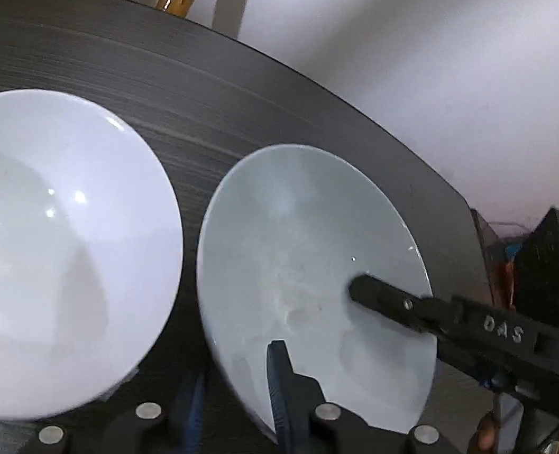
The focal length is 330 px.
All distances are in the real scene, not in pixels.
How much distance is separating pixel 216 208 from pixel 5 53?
7.31 inches

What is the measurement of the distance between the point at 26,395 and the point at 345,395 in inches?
5.79

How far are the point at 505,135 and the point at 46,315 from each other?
0.816 meters

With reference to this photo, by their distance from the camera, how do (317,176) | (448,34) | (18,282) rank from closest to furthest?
1. (18,282)
2. (317,176)
3. (448,34)

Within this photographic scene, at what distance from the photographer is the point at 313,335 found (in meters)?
0.169

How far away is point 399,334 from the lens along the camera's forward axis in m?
0.172

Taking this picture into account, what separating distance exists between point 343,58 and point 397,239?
0.414 m

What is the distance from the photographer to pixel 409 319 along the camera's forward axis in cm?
16.0

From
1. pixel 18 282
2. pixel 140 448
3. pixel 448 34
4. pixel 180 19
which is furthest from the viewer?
pixel 448 34

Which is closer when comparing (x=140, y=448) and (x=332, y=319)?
(x=140, y=448)

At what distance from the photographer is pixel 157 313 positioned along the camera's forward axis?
0.092 meters

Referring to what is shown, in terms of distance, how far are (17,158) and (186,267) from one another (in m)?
0.098

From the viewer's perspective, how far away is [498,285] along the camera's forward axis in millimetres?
796

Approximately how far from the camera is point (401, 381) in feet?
0.509

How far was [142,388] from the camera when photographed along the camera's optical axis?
12.0 centimetres

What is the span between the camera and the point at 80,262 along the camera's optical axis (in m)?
0.113

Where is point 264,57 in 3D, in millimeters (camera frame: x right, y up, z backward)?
(-11, 170, -295)

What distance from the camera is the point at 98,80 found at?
0.551 ft

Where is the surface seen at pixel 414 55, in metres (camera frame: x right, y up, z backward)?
(0.237, 0.294, -0.465)

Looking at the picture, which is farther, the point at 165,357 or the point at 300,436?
the point at 165,357

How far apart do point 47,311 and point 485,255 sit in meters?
0.958

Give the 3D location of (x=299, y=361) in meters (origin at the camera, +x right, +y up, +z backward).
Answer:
(0.012, -0.069, -0.158)
